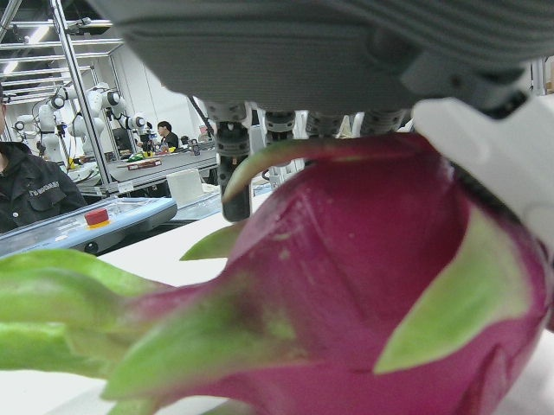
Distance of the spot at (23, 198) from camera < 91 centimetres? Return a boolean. False
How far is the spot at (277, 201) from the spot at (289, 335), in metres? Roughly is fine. 0.03 metres
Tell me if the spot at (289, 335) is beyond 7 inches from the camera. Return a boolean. False
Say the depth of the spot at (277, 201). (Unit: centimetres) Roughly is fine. 11 centimetres
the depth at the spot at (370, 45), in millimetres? 73 millimetres
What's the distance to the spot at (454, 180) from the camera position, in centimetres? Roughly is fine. 9 centimetres
